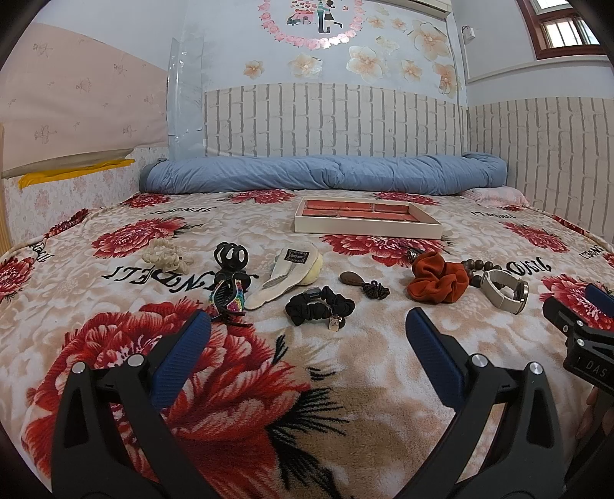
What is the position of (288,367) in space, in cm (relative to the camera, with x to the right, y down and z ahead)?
(-1.5, 9.7, 16.8)

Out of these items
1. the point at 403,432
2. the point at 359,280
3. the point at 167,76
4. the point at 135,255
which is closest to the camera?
the point at 403,432

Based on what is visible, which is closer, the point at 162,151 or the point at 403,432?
the point at 403,432

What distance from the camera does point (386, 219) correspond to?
611mm

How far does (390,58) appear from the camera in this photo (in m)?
1.143

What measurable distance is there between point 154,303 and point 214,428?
184 mm

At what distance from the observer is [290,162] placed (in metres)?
1.032

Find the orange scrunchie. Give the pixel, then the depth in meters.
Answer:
(438,282), 0.249 meters

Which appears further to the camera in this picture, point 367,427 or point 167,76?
point 167,76

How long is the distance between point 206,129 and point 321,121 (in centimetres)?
73.2

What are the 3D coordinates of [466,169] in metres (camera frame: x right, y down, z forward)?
(0.813, -0.383, 0.970)

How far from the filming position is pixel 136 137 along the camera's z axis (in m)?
0.897

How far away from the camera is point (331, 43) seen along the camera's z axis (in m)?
1.110

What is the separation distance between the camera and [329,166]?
102.8 cm

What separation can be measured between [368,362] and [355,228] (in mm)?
337

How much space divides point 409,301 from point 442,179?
39.06 inches

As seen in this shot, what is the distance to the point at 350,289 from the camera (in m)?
0.298

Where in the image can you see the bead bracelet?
(478,265)

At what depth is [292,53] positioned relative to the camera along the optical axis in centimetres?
113.7
